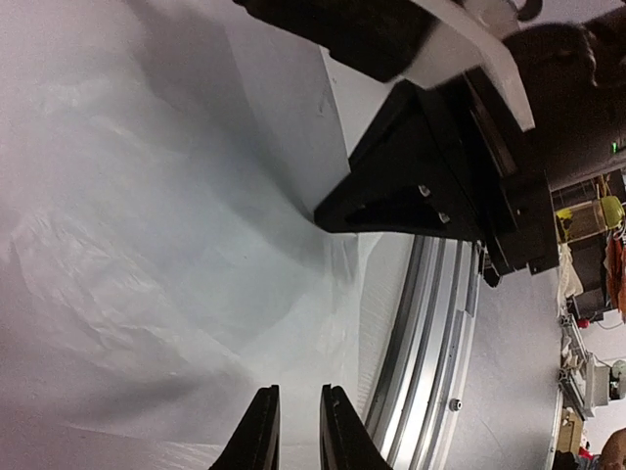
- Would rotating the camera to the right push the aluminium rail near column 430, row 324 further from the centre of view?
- no
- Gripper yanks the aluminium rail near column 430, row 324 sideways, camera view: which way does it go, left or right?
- left
